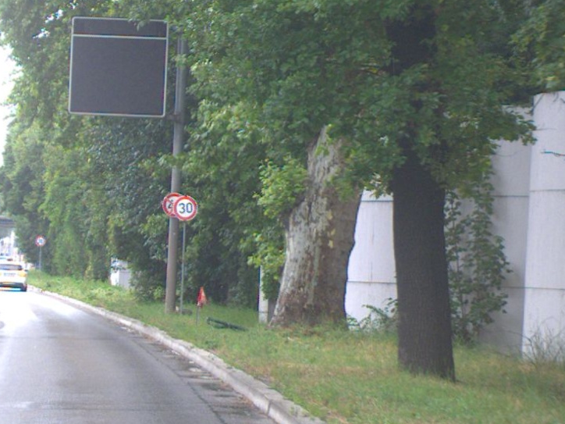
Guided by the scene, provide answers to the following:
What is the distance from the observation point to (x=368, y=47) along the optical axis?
30659mm

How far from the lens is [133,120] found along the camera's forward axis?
73.8m

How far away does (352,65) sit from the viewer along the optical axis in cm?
3058

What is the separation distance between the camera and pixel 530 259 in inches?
1756

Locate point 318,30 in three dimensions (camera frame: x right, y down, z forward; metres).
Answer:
(0.41, -2.07, 30.89)

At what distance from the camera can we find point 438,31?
3204 cm

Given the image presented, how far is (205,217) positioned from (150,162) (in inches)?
380

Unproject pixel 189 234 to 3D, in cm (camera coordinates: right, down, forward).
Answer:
(-258, 63, 7416)

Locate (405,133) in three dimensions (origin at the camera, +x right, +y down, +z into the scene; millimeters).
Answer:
(1373, -874, 30078)

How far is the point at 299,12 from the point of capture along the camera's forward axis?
30864mm

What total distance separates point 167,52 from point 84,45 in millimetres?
7204

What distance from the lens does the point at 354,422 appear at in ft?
70.6

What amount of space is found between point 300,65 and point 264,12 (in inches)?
28.5

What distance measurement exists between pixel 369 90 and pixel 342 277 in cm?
1480

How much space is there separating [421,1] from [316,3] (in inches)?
49.4

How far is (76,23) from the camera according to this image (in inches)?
2868

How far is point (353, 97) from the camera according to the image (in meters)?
30.7
